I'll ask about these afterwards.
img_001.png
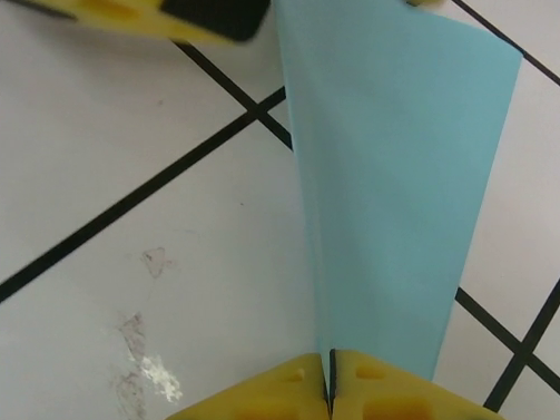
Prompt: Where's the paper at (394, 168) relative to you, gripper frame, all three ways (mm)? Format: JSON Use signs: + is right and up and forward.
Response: {"right_mm": 19, "up_mm": 27, "forward_mm": 55}

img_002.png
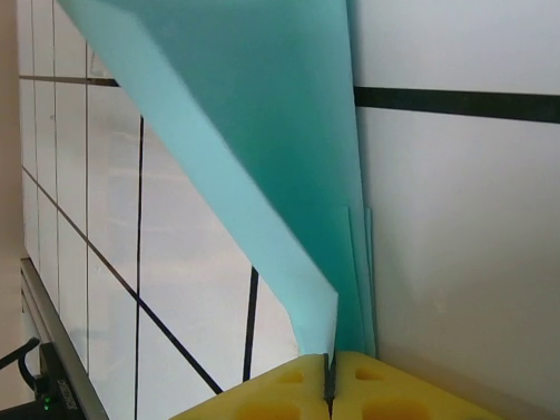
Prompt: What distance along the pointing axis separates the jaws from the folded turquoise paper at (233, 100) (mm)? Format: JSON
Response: {"estimate_mm": 24}

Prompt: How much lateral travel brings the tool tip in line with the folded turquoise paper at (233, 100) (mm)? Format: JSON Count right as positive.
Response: {"right_mm": -20}

